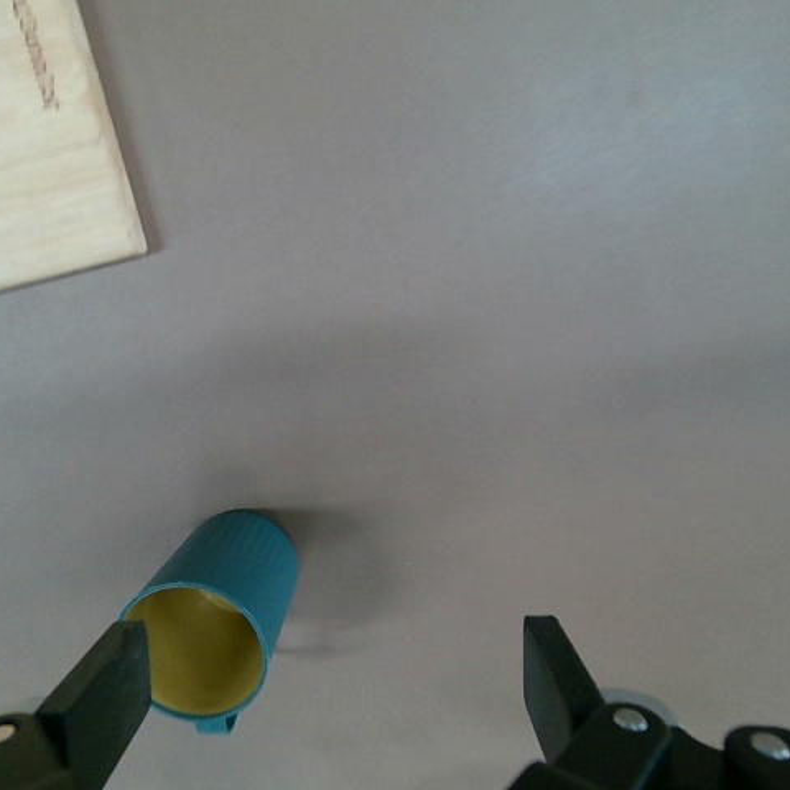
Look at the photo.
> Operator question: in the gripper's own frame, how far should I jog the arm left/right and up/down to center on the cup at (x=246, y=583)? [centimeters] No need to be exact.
left: 6, down: 5
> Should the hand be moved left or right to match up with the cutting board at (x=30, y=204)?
left
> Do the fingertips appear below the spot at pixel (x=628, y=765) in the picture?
no
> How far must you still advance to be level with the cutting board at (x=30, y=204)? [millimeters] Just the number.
219
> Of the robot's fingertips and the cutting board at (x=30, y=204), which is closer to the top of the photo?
the cutting board at (x=30, y=204)
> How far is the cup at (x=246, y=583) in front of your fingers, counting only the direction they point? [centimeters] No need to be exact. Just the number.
16
